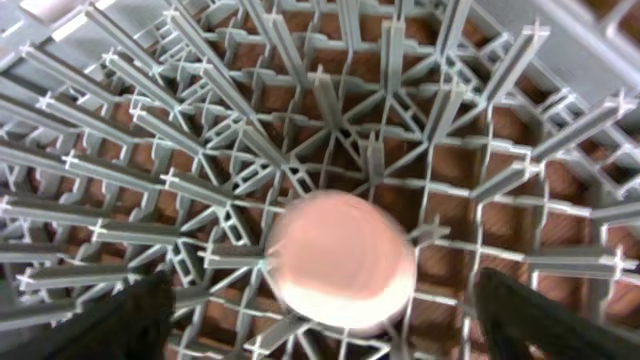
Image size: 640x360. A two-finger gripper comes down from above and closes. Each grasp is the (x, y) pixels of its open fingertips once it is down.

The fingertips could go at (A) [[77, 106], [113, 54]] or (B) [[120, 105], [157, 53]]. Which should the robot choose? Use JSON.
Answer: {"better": "B", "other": "misses"}

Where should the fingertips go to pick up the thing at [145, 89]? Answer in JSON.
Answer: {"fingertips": [[110, 100], [171, 58]]}

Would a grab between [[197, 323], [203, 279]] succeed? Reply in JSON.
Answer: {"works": false, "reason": "blocked"}

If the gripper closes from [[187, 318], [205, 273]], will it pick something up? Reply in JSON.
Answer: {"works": false, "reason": "blocked"}

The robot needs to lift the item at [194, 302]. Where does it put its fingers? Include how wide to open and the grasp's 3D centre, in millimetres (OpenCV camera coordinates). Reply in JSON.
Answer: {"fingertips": [[180, 302], [218, 287]], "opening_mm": 32, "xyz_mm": [-89, 88, 244]}

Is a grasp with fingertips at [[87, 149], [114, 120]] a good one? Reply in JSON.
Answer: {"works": false, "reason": "misses"}

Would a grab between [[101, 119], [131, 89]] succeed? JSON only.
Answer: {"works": false, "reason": "finger_hits_object"}

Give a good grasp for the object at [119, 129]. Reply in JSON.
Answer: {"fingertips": [[60, 148], [109, 87]]}

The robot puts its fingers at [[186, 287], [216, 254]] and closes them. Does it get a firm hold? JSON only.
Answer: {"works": false, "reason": "slips"}

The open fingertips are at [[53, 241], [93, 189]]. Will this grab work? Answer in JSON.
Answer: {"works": false, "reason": "misses"}

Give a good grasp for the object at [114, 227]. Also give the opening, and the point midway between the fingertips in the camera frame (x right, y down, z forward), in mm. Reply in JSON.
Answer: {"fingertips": [[120, 272], [143, 194]], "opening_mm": 52, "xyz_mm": [-124, 36, 216]}

